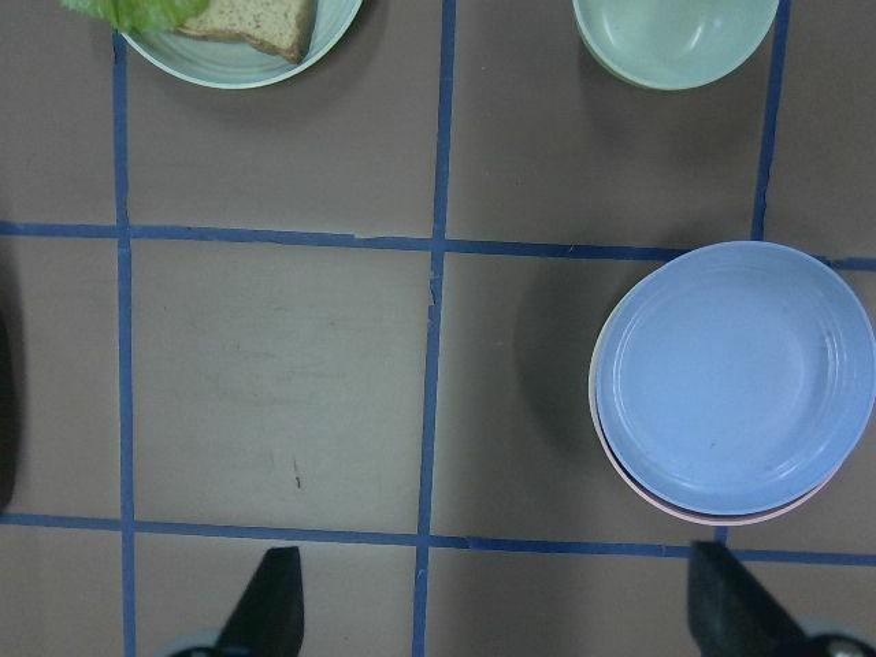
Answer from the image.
find the forward offset of the blue plate @ (737, 356) from the fingertips along the gripper's pointing direction Answer: 33.3 cm
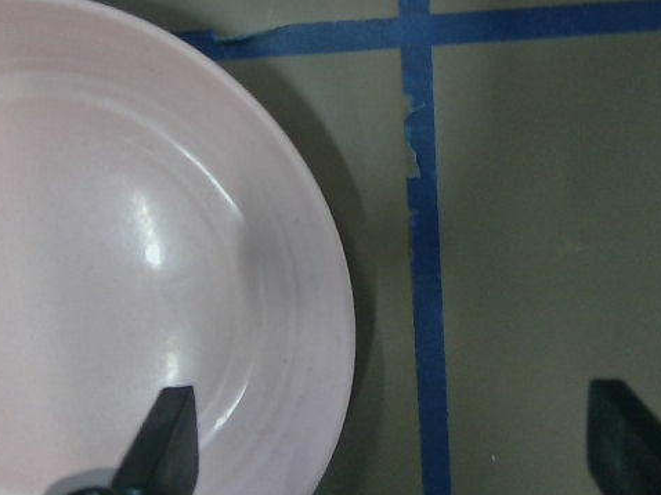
find the forward offset of the cream-white plate @ (115, 234) from the fingertips along the gripper's pointing direction Answer: 5.7 cm
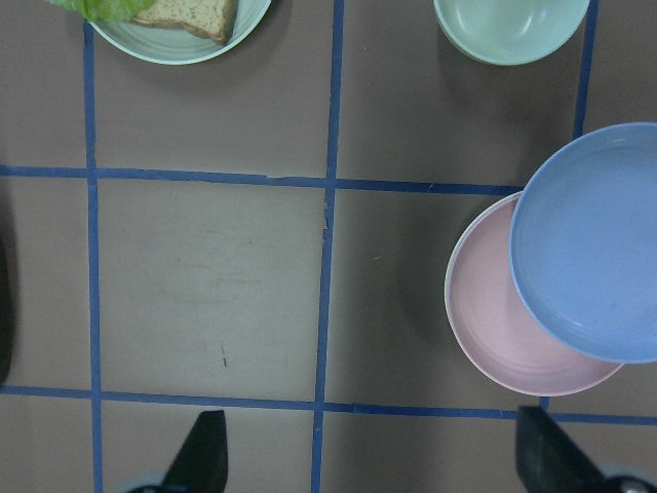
find the forward offset of the blue plate @ (582, 240) from the fingertips along the gripper's pointing direction Answer: 31.1 cm
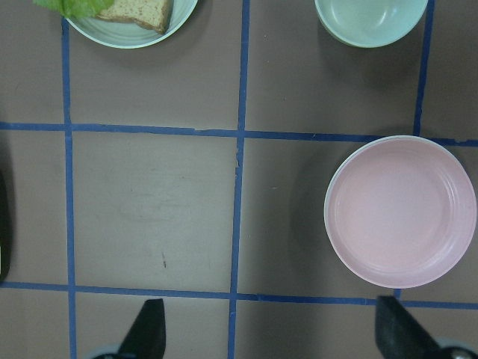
find the forward offset of the pink plate @ (400, 206) from the fingertips along the gripper's pointing direction Answer: 32.8 cm
